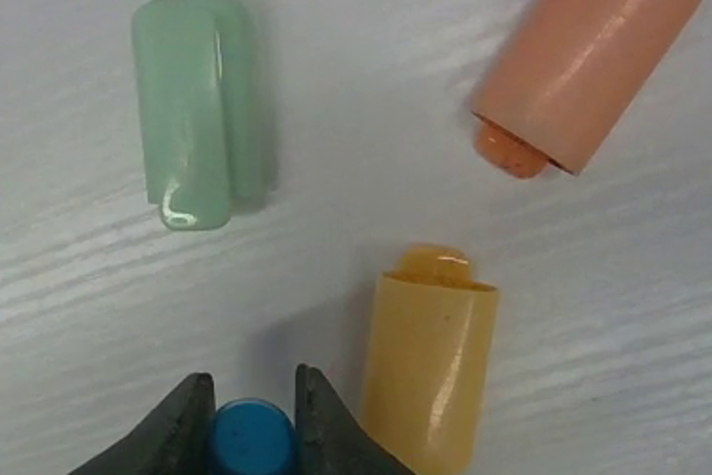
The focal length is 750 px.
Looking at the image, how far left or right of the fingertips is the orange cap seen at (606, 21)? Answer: For the fingers to line up with the orange cap seen at (606, 21), the hand should shift 2.5 in right.
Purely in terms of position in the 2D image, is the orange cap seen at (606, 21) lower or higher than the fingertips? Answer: The orange cap seen at (606, 21) is higher in the 2D image.
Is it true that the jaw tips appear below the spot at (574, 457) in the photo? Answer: No.
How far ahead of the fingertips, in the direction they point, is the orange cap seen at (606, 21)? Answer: For the fingertips to be even with the orange cap seen at (606, 21), the arm must advance 1.5 in.
